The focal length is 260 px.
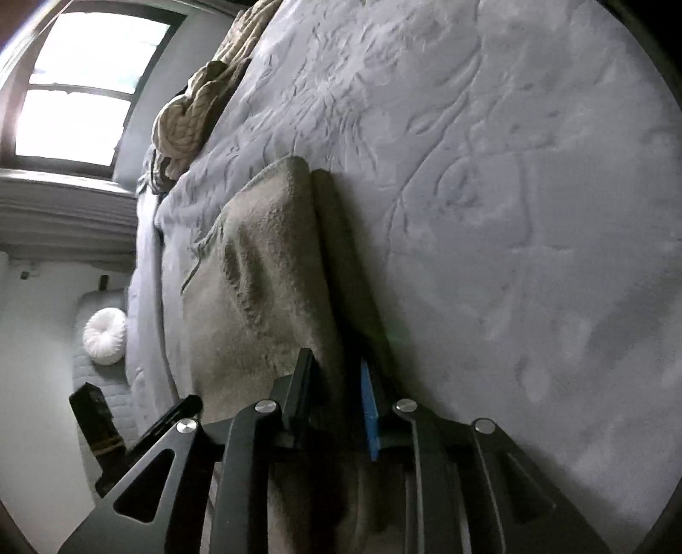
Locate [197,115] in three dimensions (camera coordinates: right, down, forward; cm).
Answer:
(-26.5, -34.2, 37.7)

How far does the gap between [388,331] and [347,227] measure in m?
0.060

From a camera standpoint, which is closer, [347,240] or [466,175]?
[466,175]

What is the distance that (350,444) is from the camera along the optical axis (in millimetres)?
111

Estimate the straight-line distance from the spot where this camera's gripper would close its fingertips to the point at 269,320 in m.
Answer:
0.048

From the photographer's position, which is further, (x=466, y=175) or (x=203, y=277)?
(x=203, y=277)

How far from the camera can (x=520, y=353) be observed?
0.075 meters

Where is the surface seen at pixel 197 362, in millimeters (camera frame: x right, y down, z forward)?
(-129, 67, 218)

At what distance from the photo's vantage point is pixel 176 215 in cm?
40.0

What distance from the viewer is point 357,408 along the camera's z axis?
0.117m

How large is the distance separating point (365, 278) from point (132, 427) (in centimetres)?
169.0

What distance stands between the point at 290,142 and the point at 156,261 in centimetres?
65.0

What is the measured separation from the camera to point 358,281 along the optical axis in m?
0.131

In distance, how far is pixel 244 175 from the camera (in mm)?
230

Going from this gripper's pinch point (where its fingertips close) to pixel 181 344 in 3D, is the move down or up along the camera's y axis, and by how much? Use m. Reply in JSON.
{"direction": "down", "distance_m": 0.059}

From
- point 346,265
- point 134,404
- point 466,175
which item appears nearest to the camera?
point 466,175

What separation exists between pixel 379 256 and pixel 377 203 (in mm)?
27

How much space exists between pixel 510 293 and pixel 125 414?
1.778 metres

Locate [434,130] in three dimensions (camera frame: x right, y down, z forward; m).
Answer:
(0.047, -0.074, 0.099)

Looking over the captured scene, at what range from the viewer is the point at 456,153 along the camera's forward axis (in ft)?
0.304

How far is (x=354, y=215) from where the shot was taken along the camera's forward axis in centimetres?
13.7

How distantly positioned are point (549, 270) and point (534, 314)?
0.016 metres

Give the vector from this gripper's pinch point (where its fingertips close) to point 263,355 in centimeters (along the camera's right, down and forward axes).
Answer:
(-4.5, 0.3, 2.7)

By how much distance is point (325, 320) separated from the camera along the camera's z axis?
12.3cm

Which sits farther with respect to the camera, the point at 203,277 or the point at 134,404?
the point at 134,404

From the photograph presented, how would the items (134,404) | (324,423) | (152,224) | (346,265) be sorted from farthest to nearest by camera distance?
(134,404)
(152,224)
(346,265)
(324,423)

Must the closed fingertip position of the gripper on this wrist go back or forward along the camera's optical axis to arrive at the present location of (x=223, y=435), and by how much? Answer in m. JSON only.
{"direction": "back", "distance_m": 0.059}
